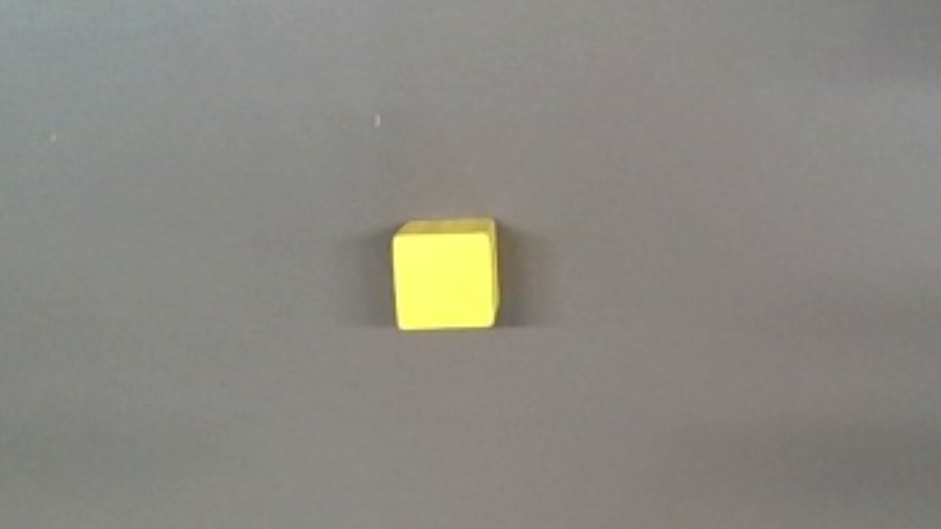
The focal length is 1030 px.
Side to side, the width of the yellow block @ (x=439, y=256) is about 2.0 inches.
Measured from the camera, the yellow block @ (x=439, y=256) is 20.3 inches away.
